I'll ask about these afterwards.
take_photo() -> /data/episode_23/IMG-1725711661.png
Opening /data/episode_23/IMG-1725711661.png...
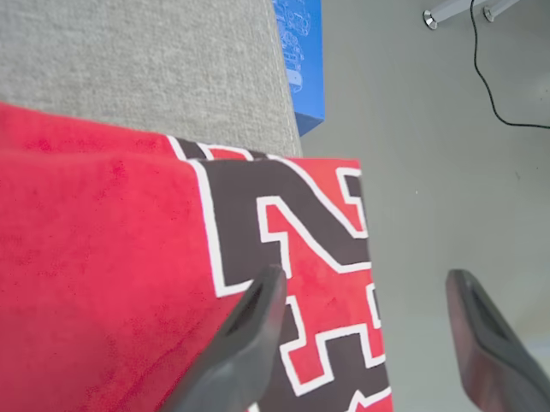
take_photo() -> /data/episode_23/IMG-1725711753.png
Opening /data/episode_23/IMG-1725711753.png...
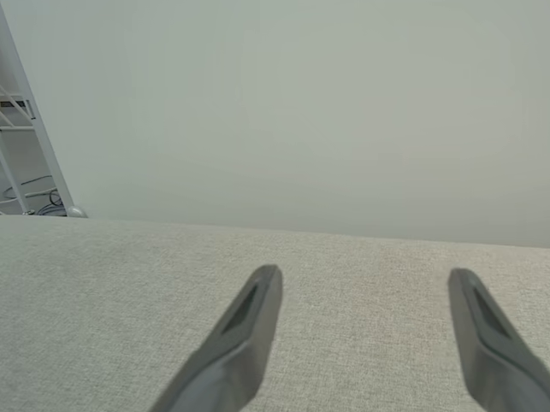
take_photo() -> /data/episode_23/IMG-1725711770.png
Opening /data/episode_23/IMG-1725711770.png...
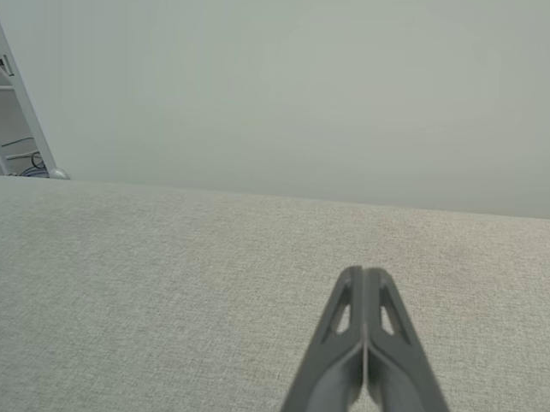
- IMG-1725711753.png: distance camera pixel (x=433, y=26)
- Somewhere near 20.4 in.
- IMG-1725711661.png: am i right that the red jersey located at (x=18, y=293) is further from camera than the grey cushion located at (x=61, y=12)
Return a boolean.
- False
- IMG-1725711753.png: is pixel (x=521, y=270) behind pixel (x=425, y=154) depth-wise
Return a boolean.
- False
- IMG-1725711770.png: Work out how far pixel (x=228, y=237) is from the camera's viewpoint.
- Roughly 15.8 in.
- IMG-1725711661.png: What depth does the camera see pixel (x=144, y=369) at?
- The camera is 5.2 in from pixel (x=144, y=369).
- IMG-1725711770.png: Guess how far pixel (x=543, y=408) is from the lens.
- Somewhere near 8.3 in.
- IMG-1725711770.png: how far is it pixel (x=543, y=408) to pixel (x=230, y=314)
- Best guess: 8.3 in.
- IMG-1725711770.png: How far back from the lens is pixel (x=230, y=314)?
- Around 12.0 in.
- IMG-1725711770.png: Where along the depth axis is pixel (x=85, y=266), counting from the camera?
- Roughly 14.9 in.
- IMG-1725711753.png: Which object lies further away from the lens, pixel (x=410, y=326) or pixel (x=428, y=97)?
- That would be pixel (x=428, y=97).
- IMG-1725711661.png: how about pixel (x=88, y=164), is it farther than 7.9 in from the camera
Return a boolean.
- False
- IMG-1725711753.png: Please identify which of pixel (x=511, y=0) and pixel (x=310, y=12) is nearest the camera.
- I'd say pixel (x=511, y=0).
